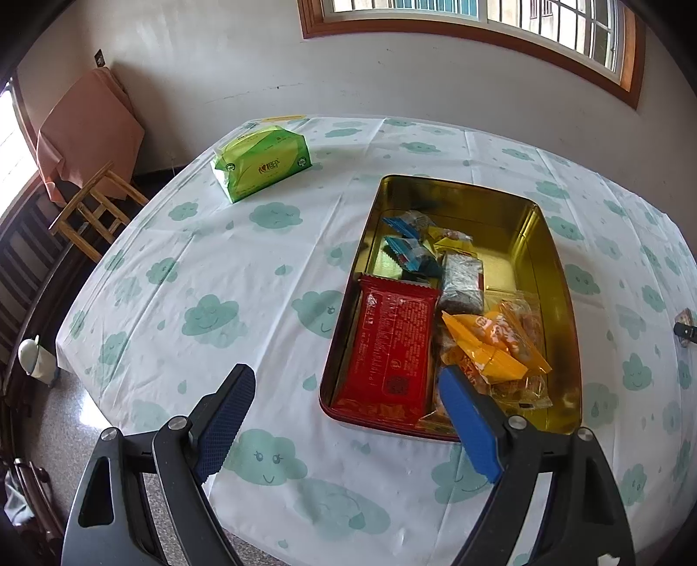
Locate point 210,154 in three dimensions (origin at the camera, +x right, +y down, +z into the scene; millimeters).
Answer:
(-308, -318, 487)

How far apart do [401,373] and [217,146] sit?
24.60 inches

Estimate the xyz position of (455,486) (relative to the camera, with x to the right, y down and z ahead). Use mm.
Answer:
(76, 135, 143)

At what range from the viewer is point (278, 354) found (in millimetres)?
215

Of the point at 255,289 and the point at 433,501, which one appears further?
the point at 255,289

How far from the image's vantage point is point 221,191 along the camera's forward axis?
37.6 centimetres

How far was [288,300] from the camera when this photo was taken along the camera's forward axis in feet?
0.801

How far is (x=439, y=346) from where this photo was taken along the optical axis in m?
0.182

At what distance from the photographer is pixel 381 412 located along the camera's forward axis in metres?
0.154

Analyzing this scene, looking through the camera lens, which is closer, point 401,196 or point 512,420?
point 512,420

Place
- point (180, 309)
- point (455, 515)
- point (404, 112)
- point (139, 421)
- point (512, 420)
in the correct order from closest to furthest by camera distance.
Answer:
point (512, 420), point (455, 515), point (139, 421), point (180, 309), point (404, 112)

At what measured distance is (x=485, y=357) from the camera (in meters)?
0.149

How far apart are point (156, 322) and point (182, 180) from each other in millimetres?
343

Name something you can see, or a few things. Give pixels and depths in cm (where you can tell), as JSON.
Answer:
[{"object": "silver packet", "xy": [462, 283], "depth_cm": 19.9}, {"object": "gold tin", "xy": [560, 278], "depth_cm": 17.4}, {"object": "wooden chair", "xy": [92, 204]}, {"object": "green tissue pack", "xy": [262, 161], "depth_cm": 32.9}, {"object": "red packet", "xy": [392, 348], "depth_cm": 17.4}]

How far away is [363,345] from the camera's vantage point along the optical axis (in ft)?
0.574

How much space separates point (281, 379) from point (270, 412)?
28mm

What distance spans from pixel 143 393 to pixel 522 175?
0.591 meters

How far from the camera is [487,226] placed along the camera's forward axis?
0.905 ft
